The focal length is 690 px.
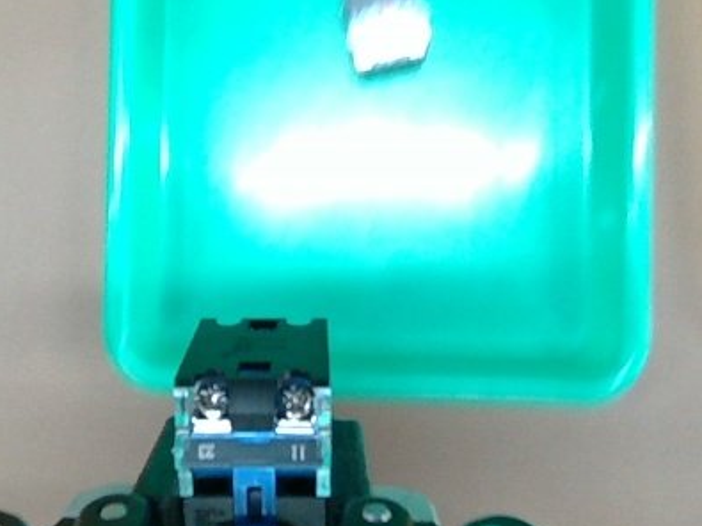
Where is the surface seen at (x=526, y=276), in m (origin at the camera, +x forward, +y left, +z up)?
(0.345, -0.086, -0.006)

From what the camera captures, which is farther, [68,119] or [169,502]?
[68,119]

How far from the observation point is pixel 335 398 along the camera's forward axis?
349 millimetres

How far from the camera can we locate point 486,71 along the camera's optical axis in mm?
339

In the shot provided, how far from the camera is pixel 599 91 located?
0.33m

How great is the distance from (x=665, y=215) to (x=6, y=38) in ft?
1.13

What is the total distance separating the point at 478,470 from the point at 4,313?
0.25 metres

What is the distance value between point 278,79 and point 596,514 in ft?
0.88

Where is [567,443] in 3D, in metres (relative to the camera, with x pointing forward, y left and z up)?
(0.350, -0.106, -0.088)

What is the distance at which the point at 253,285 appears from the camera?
34.6 centimetres

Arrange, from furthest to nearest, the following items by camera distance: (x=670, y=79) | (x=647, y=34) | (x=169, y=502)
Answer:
(x=670, y=79) > (x=647, y=34) > (x=169, y=502)

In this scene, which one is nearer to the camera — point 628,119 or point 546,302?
point 628,119

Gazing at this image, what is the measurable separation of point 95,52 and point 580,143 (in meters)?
0.25

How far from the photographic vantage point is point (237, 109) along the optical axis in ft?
1.12

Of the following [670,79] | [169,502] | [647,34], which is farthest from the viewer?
[670,79]

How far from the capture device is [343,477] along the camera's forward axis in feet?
0.44

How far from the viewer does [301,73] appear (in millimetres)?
340

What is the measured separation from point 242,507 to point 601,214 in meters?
0.26

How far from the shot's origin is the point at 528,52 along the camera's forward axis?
1.109 feet

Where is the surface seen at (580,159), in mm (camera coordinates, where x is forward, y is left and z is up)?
(340, -112, 51)

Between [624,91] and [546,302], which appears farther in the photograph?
[546,302]

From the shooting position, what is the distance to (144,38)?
325mm

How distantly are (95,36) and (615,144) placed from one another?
10.38 inches
